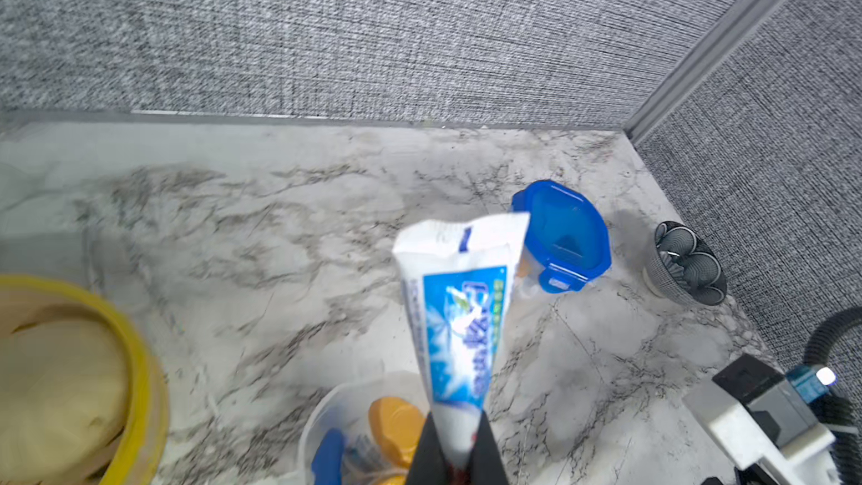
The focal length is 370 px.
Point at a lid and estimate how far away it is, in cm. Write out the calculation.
Position in the image: (566, 241)
Endpoints: (543, 179), (584, 283)
Size in pixels = √((584 − 543)² + (283 − 179)²) = 112 px
Real size ≈ 8.2 cm
Depth = focal length × real size ÷ size in pixels = 370 × 8.2 ÷ 112 = 27.1 cm
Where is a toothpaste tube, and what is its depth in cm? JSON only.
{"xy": [455, 273], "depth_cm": 6.5}
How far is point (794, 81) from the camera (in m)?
0.544
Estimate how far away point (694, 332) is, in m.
0.495
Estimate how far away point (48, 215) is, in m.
0.281
